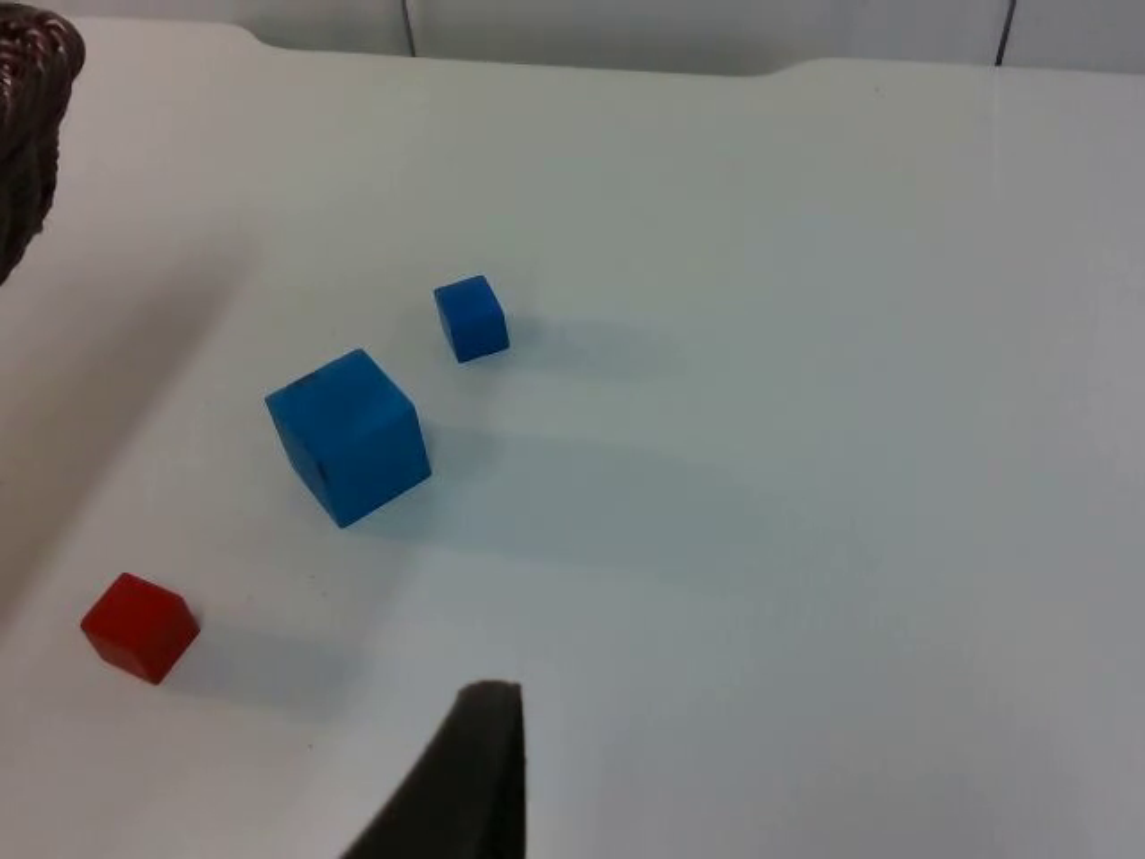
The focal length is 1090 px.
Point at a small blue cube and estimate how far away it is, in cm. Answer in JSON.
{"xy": [469, 317], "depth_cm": 54.5}
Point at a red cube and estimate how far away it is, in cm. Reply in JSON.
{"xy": [136, 627], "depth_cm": 43.6}
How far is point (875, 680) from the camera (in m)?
0.429
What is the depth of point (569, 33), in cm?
75.7
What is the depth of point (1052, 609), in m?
0.445
